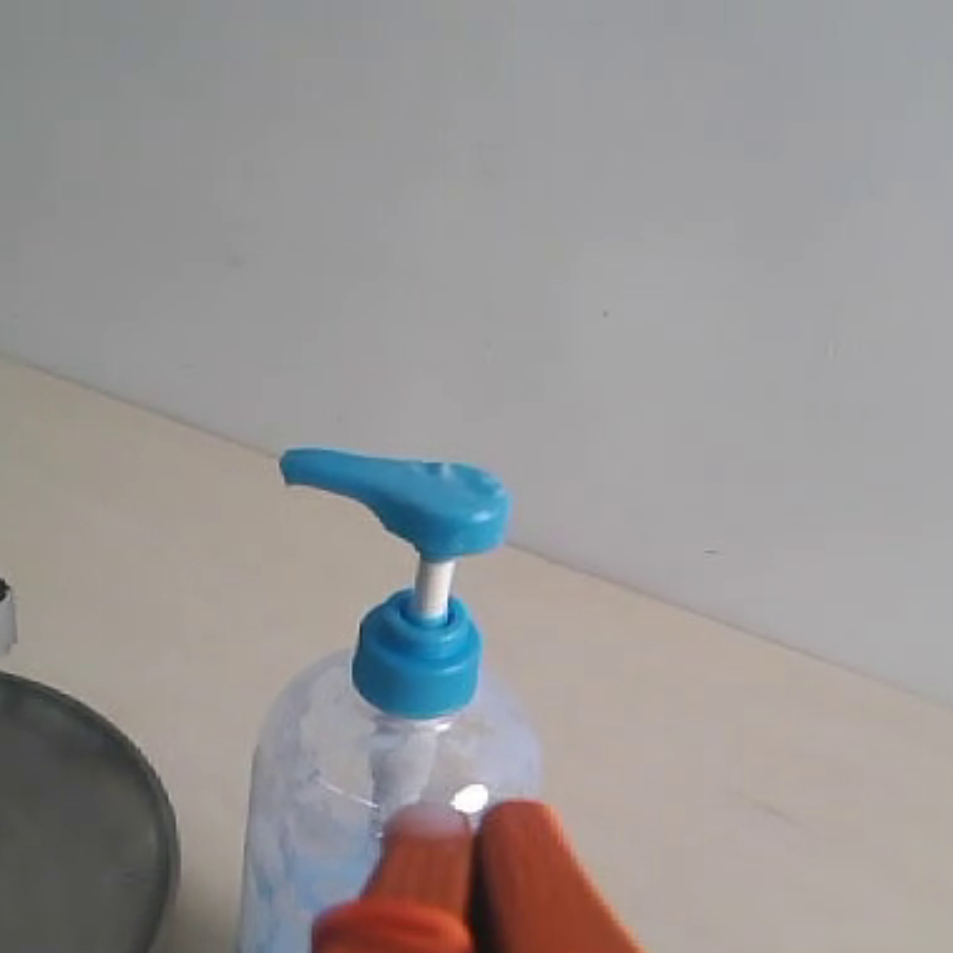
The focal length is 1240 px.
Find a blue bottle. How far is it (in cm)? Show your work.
Pixel: (398, 722)
Edges: (257, 745), (540, 772)
Size in pixels = √((540 - 257)² + (772 - 745)²) = 284 px
Real size ≈ 8.4 cm
Depth = focal length · real size / size in pixels = 1240 · 8.4 / 284 = 36.7 cm
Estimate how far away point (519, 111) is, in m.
0.640
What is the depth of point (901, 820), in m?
0.626
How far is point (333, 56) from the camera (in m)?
0.668
